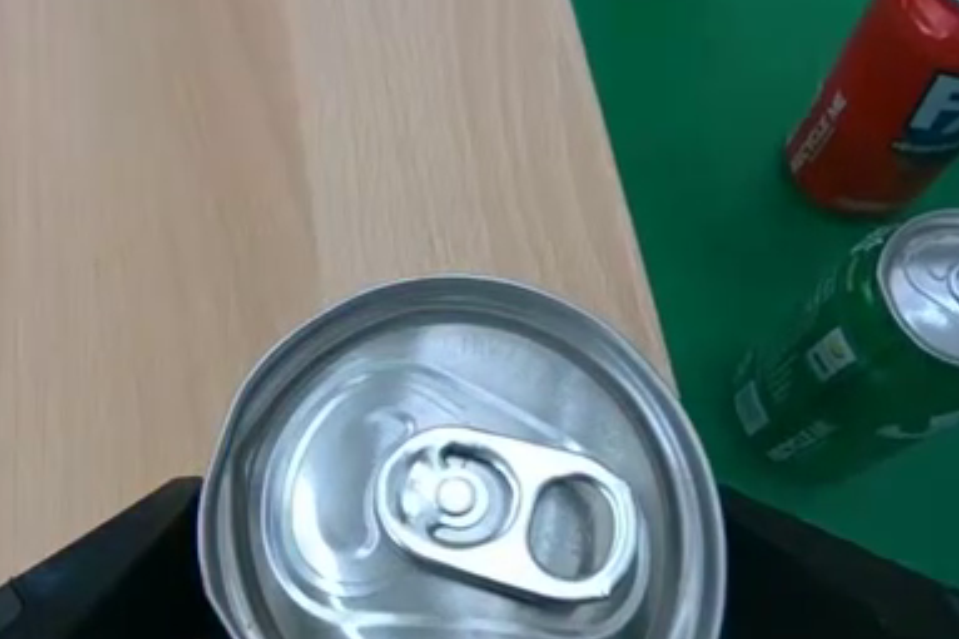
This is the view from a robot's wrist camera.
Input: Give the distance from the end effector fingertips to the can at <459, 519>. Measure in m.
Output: around 0.029 meters
